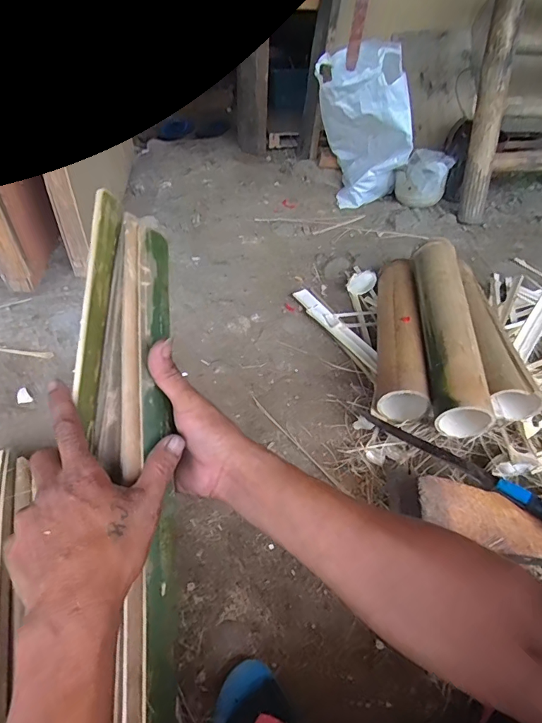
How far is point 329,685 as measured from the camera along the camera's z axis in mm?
588

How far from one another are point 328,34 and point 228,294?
944mm

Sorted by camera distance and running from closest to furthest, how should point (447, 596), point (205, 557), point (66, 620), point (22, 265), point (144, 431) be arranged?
point (66, 620)
point (447, 596)
point (144, 431)
point (205, 557)
point (22, 265)

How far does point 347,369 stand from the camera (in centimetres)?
98.2

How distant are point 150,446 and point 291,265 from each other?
101.2 centimetres

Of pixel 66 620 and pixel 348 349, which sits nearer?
pixel 66 620

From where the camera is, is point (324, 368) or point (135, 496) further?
point (324, 368)

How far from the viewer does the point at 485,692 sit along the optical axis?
27.1 centimetres

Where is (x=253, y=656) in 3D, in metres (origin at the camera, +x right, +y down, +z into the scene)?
(-0.024, 0.408, 0.592)

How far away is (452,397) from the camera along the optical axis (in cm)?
74.9

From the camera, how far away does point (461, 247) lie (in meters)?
1.388

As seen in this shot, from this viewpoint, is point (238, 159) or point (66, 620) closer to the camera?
point (66, 620)

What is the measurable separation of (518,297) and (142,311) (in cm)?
114.7

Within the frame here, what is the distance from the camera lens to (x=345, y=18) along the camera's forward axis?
1.295m

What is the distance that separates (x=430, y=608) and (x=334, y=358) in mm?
768

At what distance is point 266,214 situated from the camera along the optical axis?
4.671ft

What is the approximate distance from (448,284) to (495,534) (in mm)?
520

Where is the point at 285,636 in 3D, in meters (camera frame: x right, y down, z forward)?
(0.021, 0.397, 0.620)

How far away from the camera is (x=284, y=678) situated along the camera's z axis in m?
0.578

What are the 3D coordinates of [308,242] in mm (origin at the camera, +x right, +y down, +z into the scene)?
(120, -377, 1358)

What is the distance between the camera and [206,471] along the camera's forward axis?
1.150ft

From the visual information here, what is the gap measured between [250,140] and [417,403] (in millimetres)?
1312

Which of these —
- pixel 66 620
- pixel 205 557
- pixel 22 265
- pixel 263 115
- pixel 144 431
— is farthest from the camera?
pixel 263 115
